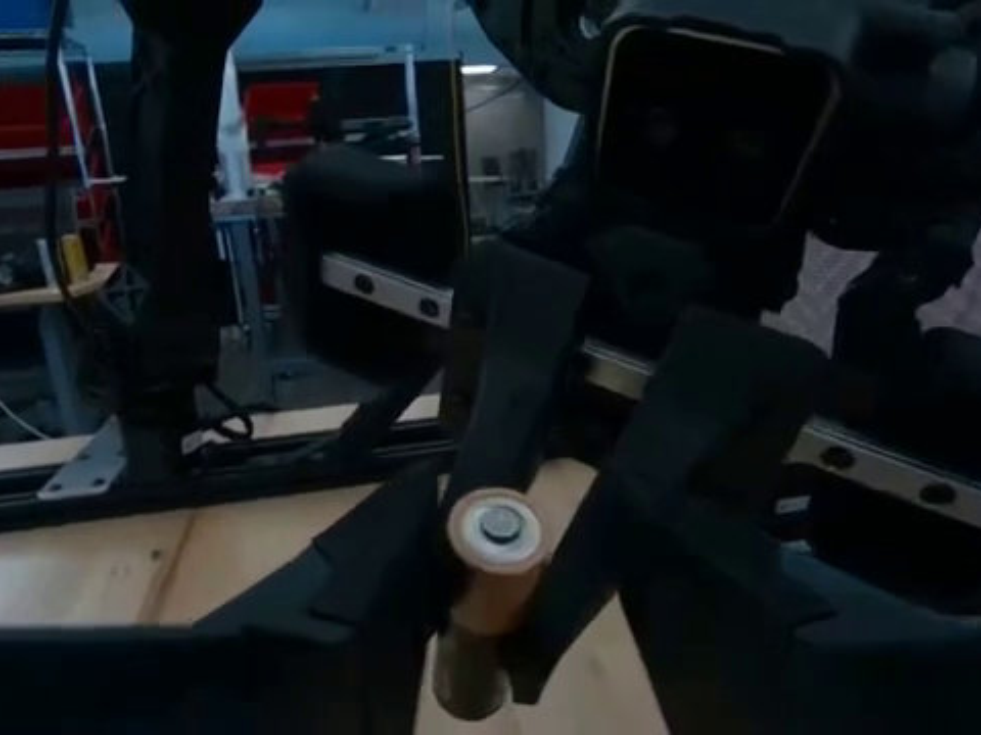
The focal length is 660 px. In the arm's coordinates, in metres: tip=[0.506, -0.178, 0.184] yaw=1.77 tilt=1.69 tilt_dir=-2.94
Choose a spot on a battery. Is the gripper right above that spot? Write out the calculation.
Battery: at (485, 582)
Going straight down, the gripper lands: below the image
Error right in the image ≈ -0.006 m
Error up in the image ≈ -0.023 m (measured in the arm's xy plane; from this camera angle, the point appears above the landing spot)
Image right, in the arm's axes = (cos(yaw), sin(yaw)) = (cos(1.77), sin(1.77)) = (-0.198, 0.980)
Image up, in the arm's axes = (-sin(yaw), cos(yaw)) = (-0.980, -0.198)
Move = error right · image right + error up · image up = -0.006 · (-0.198, 0.980) + (-0.023) · (-0.980, -0.198) = (0.024, -0.001) m
Target = tip + move = (0.506, -0.178) + (0.024, -0.001) = (0.530, -0.179) m
Length of the move = √(0.024² + (-0.001)²) = 0.024 m
Lined up (within 0.02 m)? 0.024 ≥ 0.02, so no
